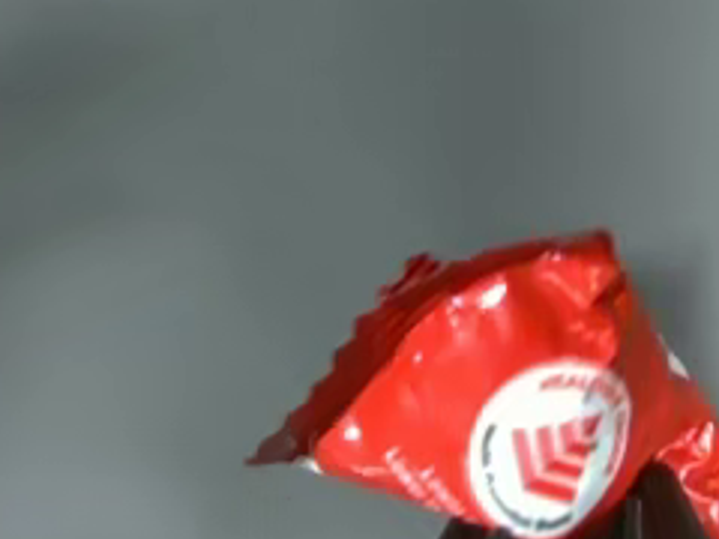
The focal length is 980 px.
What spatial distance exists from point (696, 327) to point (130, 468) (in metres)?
0.063

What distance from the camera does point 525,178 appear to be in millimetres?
96

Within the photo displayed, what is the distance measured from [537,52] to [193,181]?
3.7cm

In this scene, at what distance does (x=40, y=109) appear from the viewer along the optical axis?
0.103m

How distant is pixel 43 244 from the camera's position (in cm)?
10.8

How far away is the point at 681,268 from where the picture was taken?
0.095 meters

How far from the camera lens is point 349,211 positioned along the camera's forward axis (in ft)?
0.330

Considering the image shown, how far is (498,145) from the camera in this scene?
0.095 metres

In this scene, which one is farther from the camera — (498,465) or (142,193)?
(142,193)

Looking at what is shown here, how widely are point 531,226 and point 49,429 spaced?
56 millimetres

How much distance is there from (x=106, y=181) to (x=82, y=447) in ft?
0.098

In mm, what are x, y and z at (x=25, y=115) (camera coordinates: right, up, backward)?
(-32, 15, -104)

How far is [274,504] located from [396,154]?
4.2 cm

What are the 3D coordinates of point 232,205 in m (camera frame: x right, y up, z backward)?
(-0.012, 0.007, -0.103)

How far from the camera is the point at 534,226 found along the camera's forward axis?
9.7cm

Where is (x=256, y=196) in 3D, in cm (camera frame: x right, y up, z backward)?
(-1.0, 0.7, -10.2)

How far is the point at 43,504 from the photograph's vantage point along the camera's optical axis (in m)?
0.118

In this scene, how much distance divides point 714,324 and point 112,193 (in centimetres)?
6.2

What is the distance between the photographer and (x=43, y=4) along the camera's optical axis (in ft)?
0.327
